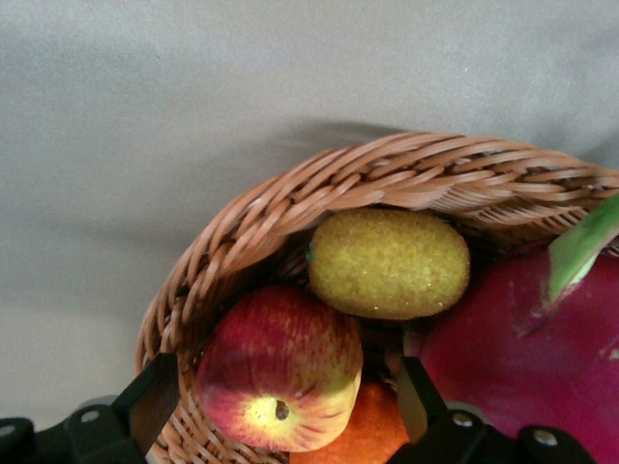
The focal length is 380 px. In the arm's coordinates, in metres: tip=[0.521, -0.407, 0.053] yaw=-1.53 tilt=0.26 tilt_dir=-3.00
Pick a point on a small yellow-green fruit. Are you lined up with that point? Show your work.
Small yellow-green fruit: at (381, 263)
Going straight down, the gripper lands at: (289, 377)
Gap right in the picture ≈ 0.036 m
Gap up in the picture ≈ 0.057 m
Picture right, in the arm's axes = (cos(yaw), sin(yaw)) = (cos(-1.53), sin(-1.53)) = (0.041, -0.999)
Picture up, in the arm's axes = (-sin(yaw), cos(yaw)) = (0.999, 0.041)
Move = gap right · picture right + gap up · picture up = 0.036 · (0.041, -0.999) + 0.057 · (0.999, 0.041) = (0.058, -0.034) m
New position = tip + move = (0.521, -0.407) + (0.058, -0.034) = (0.579, -0.441) m
Distance to move = √(0.058² + (-0.034)²) = 0.067 m
Lined up (within 0.02 m)? 0.067 ≥ 0.02, so no
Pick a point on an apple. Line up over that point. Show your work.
Apple: at (282, 360)
Going straight down, the gripper lands at: (289, 377)
Gap right in the picture ≈ -0.001 m
Gap up in the picture ≈ 0.021 m
Picture right, in the arm's axes = (cos(yaw), sin(yaw)) = (cos(-1.53), sin(-1.53)) = (0.041, -0.999)
Picture up, in the arm's axes = (-sin(yaw), cos(yaw)) = (0.999, 0.041)
Move = gap right · picture right + gap up · picture up = -0.001 · (0.041, -0.999) + 0.021 · (0.999, 0.041) = (0.021, 0.002) m
New position = tip + move = (0.521, -0.407) + (0.021, 0.002) = (0.542, -0.405) m
Distance to move = √(0.021² + 0.002²) = 0.021 m
Lined up before the move (within 0.02 m)? 0.021 ≥ 0.02, so no
